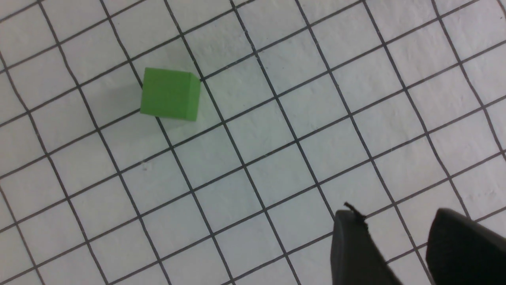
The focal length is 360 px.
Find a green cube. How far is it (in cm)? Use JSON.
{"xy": [171, 94], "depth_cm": 26.2}
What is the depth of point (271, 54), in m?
0.296
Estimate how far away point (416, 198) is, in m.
0.287
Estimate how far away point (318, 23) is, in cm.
29.7
